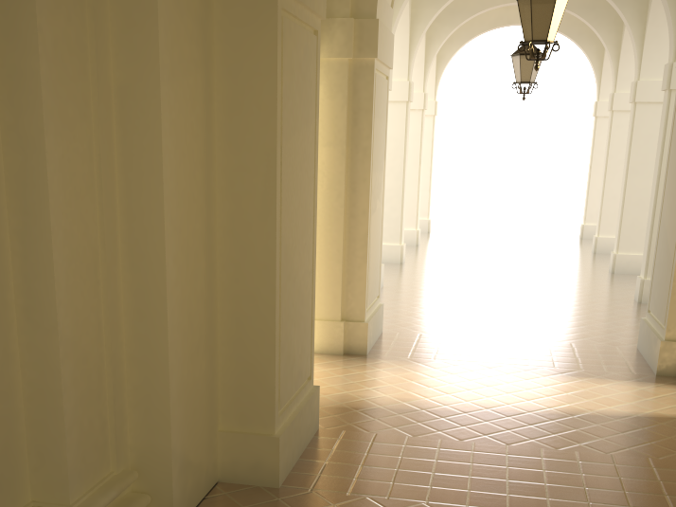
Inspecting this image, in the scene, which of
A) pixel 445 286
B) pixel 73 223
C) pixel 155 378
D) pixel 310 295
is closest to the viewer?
pixel 73 223

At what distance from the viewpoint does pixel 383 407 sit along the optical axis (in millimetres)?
8444

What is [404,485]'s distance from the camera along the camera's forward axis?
6.38 m

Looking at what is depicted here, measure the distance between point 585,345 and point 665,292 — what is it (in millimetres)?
1573

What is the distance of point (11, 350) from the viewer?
454cm

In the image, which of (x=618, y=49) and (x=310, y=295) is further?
(x=618, y=49)

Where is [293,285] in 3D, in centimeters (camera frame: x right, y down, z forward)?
(-36, 26, 665)

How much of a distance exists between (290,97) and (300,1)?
0.69 metres

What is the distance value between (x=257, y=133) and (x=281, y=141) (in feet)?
0.68

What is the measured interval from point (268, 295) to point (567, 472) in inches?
115

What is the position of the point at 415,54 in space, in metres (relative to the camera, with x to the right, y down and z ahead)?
(1.67, -4.27, 19.24)

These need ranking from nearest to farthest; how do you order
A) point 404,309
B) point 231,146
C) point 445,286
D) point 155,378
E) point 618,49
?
point 155,378, point 231,146, point 404,309, point 445,286, point 618,49

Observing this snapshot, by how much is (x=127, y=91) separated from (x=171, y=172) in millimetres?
528

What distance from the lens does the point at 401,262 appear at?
19.6 meters

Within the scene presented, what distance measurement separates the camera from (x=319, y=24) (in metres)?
7.21

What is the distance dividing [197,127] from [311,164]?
158 centimetres

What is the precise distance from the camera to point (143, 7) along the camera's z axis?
504 cm

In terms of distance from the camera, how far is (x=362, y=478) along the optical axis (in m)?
6.52

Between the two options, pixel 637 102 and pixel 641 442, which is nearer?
pixel 641 442

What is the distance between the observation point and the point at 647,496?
20.8ft

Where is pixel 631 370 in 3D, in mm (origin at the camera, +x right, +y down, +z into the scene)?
(3606, 1432, 10243)

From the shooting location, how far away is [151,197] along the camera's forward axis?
5.16 metres

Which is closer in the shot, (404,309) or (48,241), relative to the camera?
(48,241)
